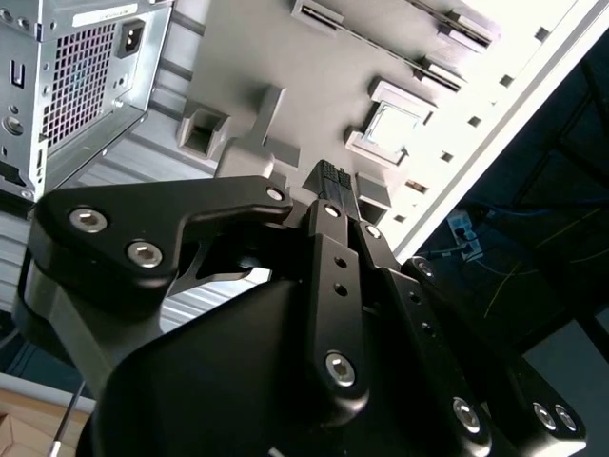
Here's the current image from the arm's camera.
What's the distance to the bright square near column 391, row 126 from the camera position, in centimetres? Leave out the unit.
32.8
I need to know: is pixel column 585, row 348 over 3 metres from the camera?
no
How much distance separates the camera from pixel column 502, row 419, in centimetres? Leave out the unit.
8.8
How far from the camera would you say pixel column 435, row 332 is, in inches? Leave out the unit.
3.5
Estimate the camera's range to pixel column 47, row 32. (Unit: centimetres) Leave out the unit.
15.5
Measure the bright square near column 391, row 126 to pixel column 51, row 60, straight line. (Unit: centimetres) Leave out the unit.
24.9
